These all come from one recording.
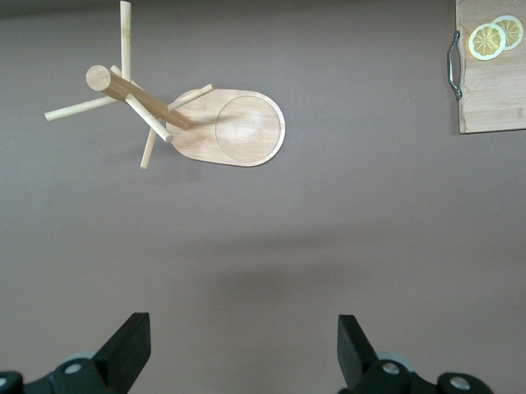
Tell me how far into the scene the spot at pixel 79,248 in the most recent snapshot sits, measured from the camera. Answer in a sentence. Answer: From the lens, the spot at pixel 79,248 in the most recent snapshot is about 619 millimeters away.
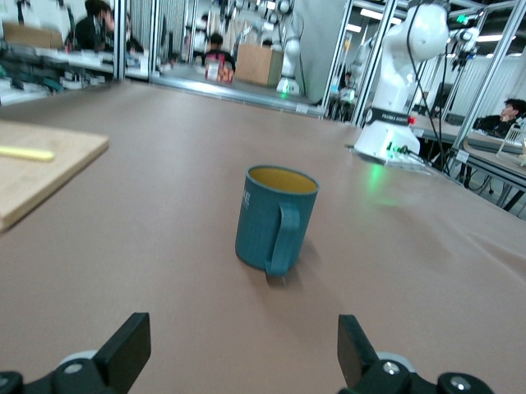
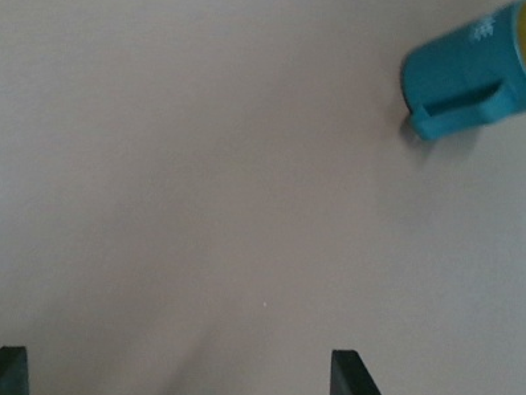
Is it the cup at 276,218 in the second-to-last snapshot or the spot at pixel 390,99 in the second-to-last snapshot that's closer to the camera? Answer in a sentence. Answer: Between the spot at pixel 390,99 in the second-to-last snapshot and the cup at 276,218 in the second-to-last snapshot, the nearer to the camera turns out to be the cup at 276,218 in the second-to-last snapshot.
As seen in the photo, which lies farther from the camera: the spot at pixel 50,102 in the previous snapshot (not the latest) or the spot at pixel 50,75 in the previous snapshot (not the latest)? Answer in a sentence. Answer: Depth comparison of the spot at pixel 50,102 in the previous snapshot (not the latest) and the spot at pixel 50,75 in the previous snapshot (not the latest): the farther is the spot at pixel 50,75 in the previous snapshot (not the latest).
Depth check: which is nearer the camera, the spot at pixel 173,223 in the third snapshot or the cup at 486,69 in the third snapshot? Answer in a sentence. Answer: The spot at pixel 173,223 in the third snapshot and the cup at 486,69 in the third snapshot differ in depth, and the closer of them is the spot at pixel 173,223 in the third snapshot.
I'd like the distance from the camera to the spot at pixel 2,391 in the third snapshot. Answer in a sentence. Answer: From where the picture was taken, the spot at pixel 2,391 in the third snapshot is about 129 millimeters away.
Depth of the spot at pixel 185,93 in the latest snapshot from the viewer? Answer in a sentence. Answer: In camera coordinates, the spot at pixel 185,93 in the latest snapshot has a depth of 298 millimeters.
